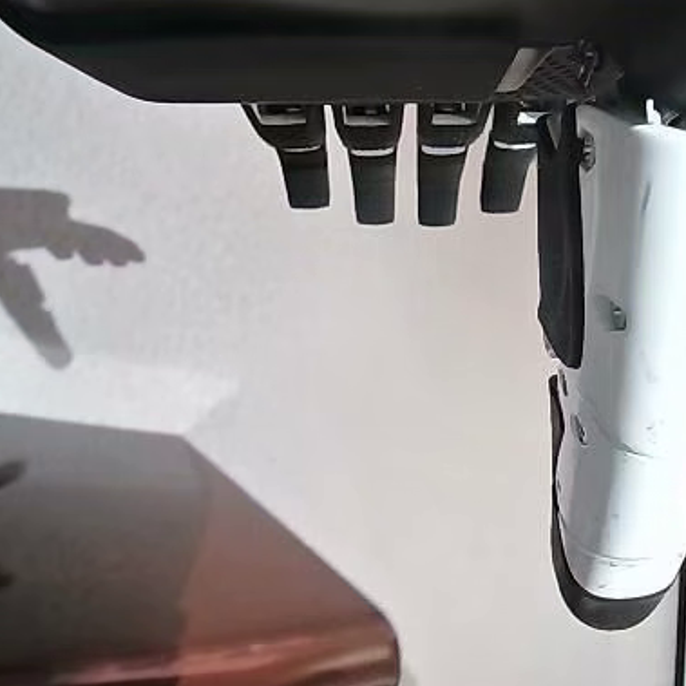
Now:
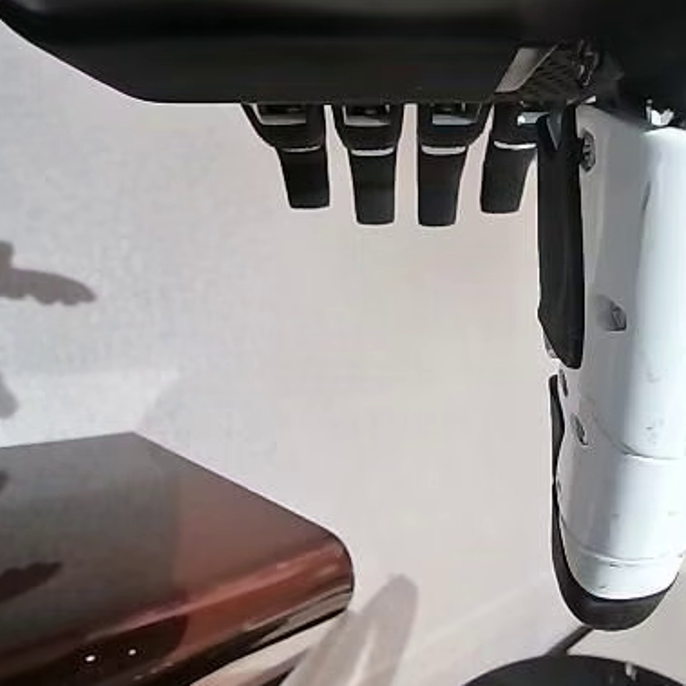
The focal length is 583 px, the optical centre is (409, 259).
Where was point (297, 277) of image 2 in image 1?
[374, 316]
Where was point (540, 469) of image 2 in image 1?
hidden
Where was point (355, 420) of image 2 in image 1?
[397, 480]
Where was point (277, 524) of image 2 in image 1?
[320, 582]
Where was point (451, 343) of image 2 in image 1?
[510, 421]
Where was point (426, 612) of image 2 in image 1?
out of view
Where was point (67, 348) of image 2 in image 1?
[142, 335]
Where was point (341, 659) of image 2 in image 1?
out of view
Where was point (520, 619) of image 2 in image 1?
out of view
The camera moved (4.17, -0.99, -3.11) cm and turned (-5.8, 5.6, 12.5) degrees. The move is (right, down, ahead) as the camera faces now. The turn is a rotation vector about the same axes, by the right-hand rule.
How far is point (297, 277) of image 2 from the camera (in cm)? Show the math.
In image 1: (374, 316)
Lens distortion: small
Without the rotation = (374, 316) rotated by (5.8, -5.6, -12.5) degrees = (324, 270)
Parallax in x = 324 - 297 = 27 px
Pixels from centre = 324 - 409 = -85 px
Depth = (focal length × move right - pixels from centre × move ahead) / parallax = (583 × 4.17 - (-85) × (-3.11)) / 27 = (2431.11 - 264.35) / 27 = 2166.76 / 27 = 80.3 cm
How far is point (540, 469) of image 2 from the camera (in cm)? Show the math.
In image 1: hidden, so can't triangulate
Depth by eye ≈ 121.9 cm
